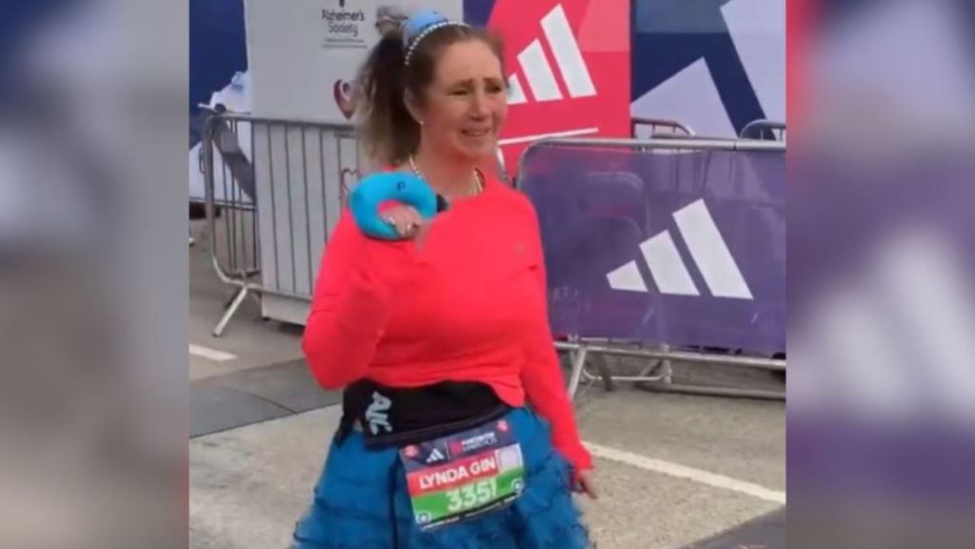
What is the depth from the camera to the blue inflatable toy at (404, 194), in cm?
241.0
